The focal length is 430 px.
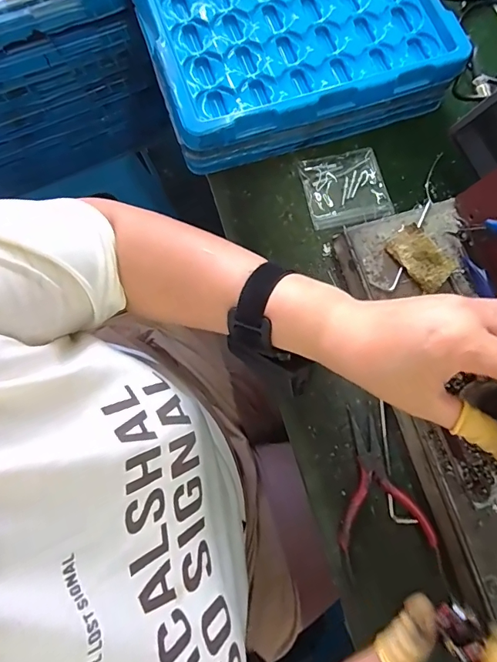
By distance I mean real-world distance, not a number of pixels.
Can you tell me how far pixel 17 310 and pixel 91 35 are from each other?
0.363 meters

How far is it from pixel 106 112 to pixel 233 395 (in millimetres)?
425

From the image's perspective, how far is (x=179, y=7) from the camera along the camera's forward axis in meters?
0.357

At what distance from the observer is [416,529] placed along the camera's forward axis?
369 mm

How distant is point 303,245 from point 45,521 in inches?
11.03

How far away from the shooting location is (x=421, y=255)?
0.336m

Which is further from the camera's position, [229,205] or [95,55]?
[95,55]

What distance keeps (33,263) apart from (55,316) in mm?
36

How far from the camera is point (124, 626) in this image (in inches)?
9.83

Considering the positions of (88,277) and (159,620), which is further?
(88,277)

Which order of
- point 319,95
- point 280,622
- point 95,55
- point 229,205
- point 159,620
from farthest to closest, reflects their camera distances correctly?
point 280,622 → point 95,55 → point 229,205 → point 319,95 → point 159,620

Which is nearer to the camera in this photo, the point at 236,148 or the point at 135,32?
the point at 236,148

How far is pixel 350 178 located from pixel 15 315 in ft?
1.014

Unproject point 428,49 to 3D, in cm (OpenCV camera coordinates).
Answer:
(16.8, -26.1, 35.3)

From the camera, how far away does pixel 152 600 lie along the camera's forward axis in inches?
10.65

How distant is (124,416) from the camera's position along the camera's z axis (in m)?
0.278

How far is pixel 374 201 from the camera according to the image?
396 millimetres

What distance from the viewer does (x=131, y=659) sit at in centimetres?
24.7

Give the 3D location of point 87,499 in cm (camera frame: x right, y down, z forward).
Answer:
(-8.2, 8.2, 24.3)

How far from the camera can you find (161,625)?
0.267 meters

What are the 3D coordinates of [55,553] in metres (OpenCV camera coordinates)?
(-0.089, 0.099, 0.225)

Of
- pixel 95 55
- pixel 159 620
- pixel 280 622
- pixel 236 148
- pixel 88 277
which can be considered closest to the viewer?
pixel 159 620

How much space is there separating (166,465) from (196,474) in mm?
32
